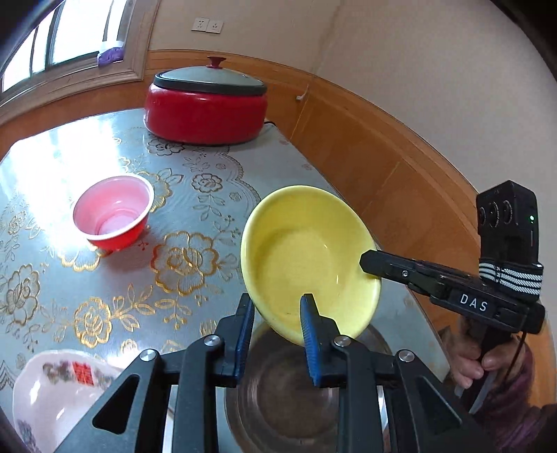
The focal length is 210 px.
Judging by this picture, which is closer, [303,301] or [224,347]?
[224,347]

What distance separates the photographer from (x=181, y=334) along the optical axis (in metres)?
0.193

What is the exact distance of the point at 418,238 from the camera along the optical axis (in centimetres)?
86.4

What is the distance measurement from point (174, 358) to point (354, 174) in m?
1.269

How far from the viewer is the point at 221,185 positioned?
0.358m

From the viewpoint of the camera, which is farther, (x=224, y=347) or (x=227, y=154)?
(x=227, y=154)

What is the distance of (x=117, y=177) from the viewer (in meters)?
0.223

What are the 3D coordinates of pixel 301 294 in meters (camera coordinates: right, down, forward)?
(0.020, 0.041, 0.166)

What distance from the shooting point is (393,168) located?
3.019 feet

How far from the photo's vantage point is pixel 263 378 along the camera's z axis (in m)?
0.185

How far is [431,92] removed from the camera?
598 millimetres

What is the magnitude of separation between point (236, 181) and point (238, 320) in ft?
1.067

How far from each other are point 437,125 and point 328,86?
2.594 ft

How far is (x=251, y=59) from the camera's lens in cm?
93.4

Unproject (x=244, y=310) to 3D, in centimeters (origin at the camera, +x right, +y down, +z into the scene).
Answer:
(-1.6, 3.4, 10.3)

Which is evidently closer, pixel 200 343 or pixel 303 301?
pixel 200 343

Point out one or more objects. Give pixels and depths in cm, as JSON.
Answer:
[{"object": "metal bowl", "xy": [288, 393], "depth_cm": 18.4}, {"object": "table", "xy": [195, 216], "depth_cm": 29.7}, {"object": "yellow bowl", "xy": [306, 258], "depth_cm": 18.0}]

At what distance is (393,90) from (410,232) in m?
0.746
